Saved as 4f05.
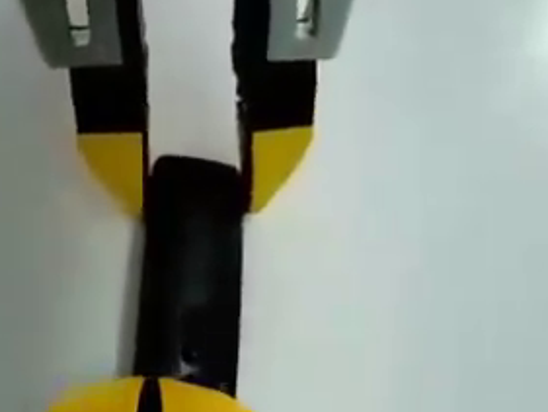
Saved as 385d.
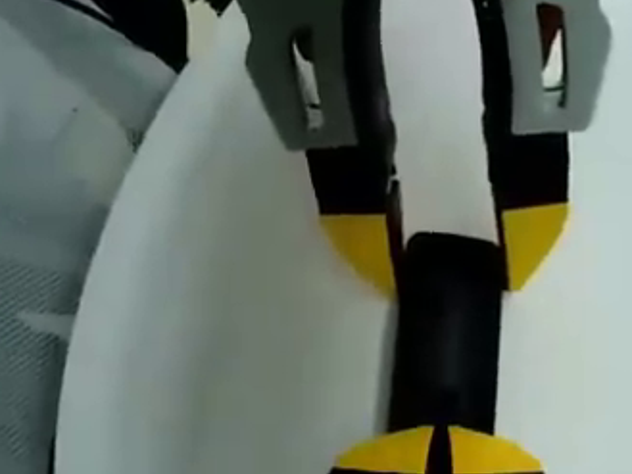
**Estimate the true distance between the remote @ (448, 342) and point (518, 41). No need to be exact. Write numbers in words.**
ninety-seven millimetres

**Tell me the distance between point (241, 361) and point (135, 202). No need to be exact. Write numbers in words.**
one hundred seventeen millimetres

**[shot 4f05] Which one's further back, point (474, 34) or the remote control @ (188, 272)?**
point (474, 34)

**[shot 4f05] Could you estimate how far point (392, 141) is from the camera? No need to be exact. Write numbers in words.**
two hundred seven millimetres

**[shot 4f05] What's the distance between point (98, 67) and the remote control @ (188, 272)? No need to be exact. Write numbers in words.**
seventy-five millimetres

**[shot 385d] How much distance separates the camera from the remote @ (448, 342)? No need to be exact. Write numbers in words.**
one hundred twenty-eight millimetres

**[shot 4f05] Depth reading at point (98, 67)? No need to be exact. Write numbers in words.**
one hundred three millimetres

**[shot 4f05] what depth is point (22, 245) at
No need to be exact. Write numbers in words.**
one hundred forty-one millimetres

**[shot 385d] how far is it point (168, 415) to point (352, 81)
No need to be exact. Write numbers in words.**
one hundred sixty-three millimetres

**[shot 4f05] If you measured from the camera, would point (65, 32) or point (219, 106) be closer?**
point (65, 32)

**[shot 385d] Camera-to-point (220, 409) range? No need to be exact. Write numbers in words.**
one hundred sixty-four millimetres

